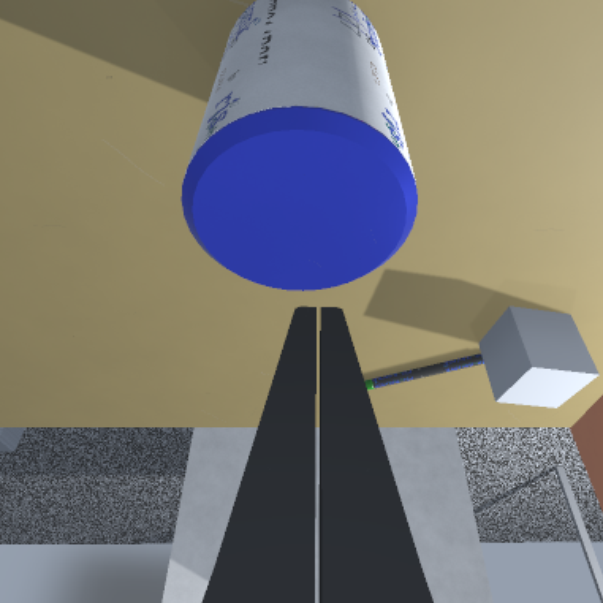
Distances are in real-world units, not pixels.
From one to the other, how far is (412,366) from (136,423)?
0.303 meters

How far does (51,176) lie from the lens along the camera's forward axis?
26.4 cm

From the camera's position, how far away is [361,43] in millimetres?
158

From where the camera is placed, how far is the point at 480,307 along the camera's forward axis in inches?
13.96

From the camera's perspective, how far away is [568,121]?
0.228 metres

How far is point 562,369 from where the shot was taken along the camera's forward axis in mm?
323

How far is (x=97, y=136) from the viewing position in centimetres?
24.3

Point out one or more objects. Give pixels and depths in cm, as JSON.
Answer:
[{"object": "can", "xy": [301, 147], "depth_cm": 12.1}, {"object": "cube", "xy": [535, 358], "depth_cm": 32.5}, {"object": "pen", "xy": [424, 371], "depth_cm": 41.8}]

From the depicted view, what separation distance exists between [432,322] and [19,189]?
11.77 inches

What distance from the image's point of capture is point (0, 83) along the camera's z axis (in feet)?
0.723

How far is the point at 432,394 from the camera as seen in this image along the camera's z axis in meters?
0.466

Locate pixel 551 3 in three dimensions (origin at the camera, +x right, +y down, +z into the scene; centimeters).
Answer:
(10.9, -12.9, 18.4)

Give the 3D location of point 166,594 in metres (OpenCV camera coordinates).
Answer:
(-0.362, 0.786, 1.369)
